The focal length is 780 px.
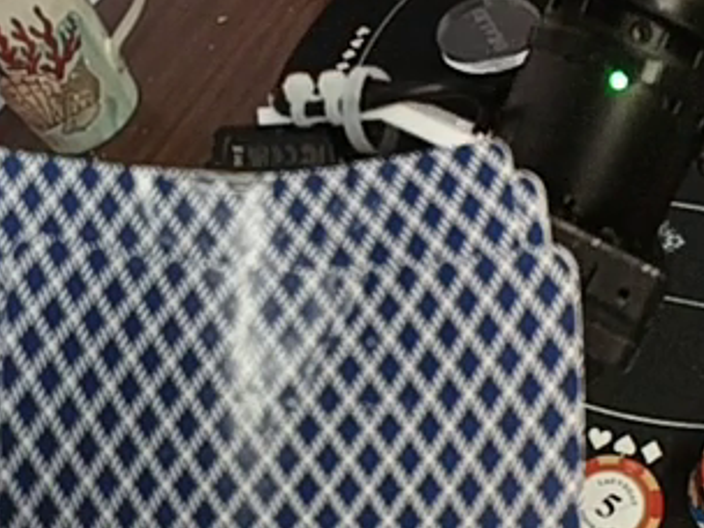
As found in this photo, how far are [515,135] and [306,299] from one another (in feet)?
0.487

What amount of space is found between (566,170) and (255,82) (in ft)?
1.041

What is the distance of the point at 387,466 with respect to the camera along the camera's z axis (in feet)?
0.220

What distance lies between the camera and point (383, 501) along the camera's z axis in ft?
0.217

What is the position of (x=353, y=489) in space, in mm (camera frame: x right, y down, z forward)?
(0, 20, 66)

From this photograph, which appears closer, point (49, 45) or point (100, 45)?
point (49, 45)

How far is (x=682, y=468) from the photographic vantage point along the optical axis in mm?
265

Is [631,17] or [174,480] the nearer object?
[174,480]

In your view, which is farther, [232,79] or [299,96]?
[232,79]

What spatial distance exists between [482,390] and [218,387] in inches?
0.94

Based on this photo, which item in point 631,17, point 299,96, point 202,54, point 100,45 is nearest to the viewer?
point 631,17

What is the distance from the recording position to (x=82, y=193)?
0.237 ft

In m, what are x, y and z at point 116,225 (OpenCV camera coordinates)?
(-0.022, -0.004, 0.072)

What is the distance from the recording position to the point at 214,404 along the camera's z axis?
68mm

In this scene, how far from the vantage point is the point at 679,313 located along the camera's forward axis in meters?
0.301

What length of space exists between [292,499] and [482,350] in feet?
0.071

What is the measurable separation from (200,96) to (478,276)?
1.447ft

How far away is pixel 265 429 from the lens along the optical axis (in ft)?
0.223

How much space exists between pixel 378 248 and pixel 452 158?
0.040 ft

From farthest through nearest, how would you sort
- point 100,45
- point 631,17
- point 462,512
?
point 100,45
point 631,17
point 462,512

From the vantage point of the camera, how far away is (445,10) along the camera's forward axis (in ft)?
1.503

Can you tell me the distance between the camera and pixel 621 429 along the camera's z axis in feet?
0.924

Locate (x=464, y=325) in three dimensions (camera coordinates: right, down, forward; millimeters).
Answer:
(10, 6, 71)
